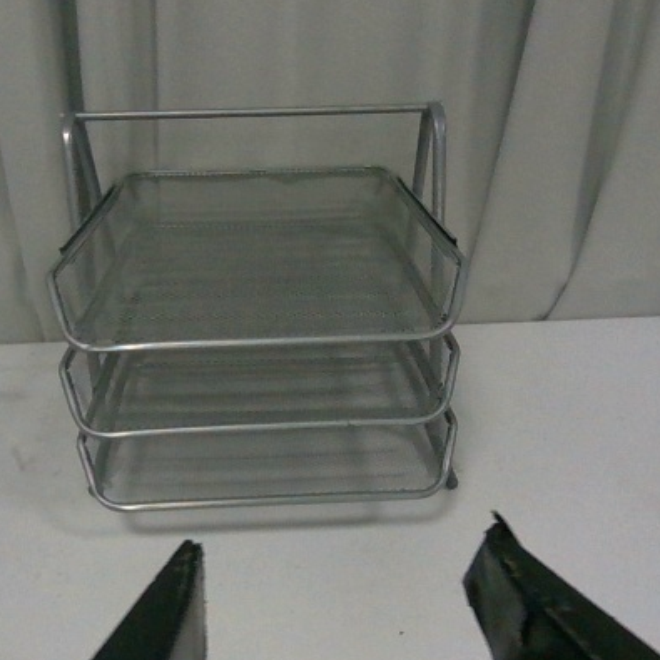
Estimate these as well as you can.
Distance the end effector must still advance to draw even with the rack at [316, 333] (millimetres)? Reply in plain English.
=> The axial distance from the jaws to the rack at [316, 333] is 302 millimetres.
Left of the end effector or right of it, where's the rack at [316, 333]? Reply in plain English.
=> In the photo, the rack at [316, 333] is found to the right of the gripper.
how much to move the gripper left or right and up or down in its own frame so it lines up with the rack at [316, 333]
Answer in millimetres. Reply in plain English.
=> The alignment correction needed for the rack at [316, 333] in gripper coordinates is 28 millimetres to the right and 102 millimetres down.
